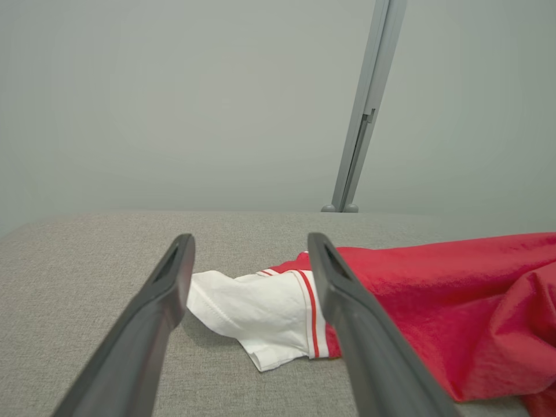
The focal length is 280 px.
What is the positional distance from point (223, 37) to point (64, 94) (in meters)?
0.372

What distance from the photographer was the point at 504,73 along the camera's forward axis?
72.3 centimetres

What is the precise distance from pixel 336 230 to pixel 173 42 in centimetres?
51.4

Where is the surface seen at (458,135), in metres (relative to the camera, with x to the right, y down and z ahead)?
(0.479, -0.193, 0.783)

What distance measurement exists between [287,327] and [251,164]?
0.554m

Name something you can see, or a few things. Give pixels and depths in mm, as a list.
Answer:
- garment (467, 307): 254 mm

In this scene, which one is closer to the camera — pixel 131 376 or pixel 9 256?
pixel 131 376

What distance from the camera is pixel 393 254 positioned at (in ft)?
0.989

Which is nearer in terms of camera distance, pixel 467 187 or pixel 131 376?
pixel 131 376

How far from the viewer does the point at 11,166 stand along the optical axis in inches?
25.30

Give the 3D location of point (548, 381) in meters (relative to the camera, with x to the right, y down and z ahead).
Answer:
(0.189, 0.120, 0.192)

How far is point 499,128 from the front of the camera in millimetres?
788

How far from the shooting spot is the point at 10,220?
2.298 ft

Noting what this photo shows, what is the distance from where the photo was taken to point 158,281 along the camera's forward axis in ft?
0.255

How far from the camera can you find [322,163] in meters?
0.762

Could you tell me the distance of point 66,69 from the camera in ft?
1.888

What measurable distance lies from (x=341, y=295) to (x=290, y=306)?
15.8 cm

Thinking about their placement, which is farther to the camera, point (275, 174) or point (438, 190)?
point (438, 190)
